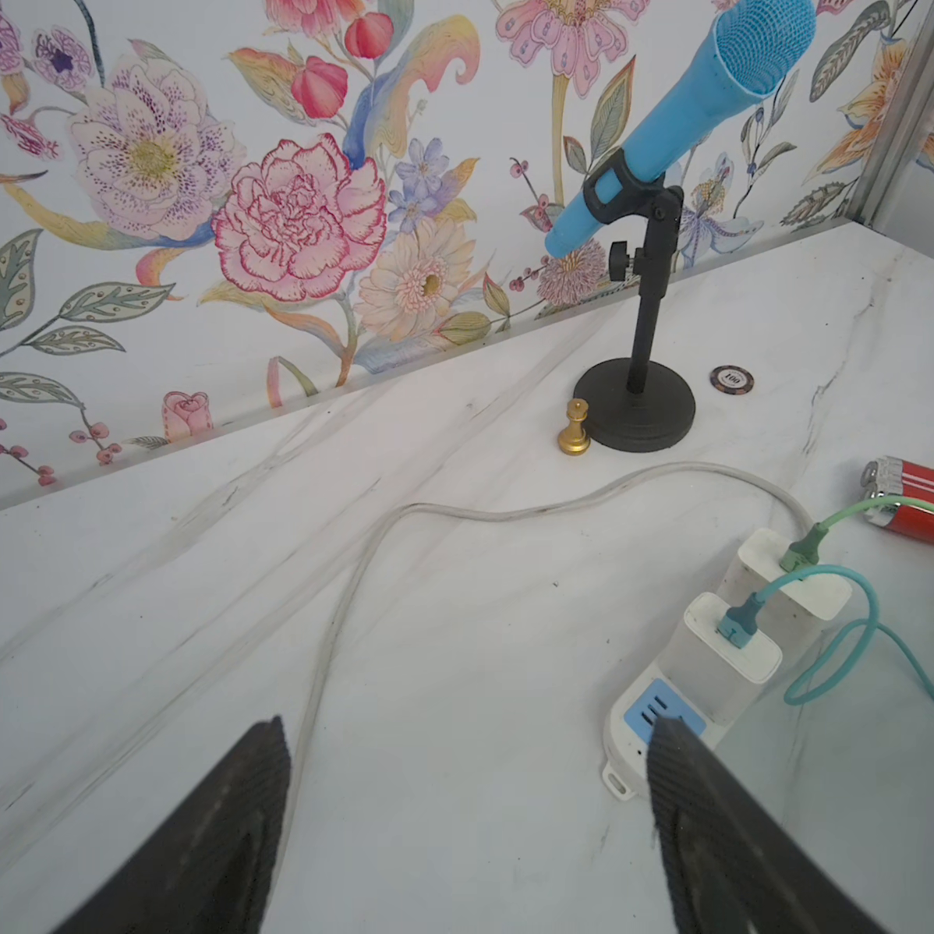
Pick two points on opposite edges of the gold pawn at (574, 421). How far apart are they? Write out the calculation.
Actual size: about 4.9 cm
Opposite edges: (574, 398), (574, 455)
Apparent size = 455 - 398 = 57 px
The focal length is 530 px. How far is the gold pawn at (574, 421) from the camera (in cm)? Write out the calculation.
Depth = focal length * actual size / apparent size = 530 * 4.9 / 57 = 45.6 cm
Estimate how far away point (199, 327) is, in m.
0.485
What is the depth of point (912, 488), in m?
0.381
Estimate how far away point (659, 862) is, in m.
0.280
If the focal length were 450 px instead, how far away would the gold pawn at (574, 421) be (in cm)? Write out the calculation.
Depth = focal length * actual size / apparent size = 450 * 4.9 / 57 = 38.7 cm
